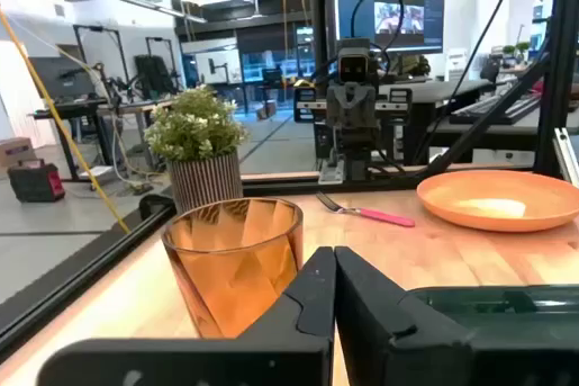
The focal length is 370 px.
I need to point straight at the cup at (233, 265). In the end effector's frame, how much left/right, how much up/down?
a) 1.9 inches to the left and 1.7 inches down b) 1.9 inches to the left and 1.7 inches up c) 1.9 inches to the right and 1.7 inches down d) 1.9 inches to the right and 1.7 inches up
a
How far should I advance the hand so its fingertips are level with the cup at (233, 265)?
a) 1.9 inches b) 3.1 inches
b
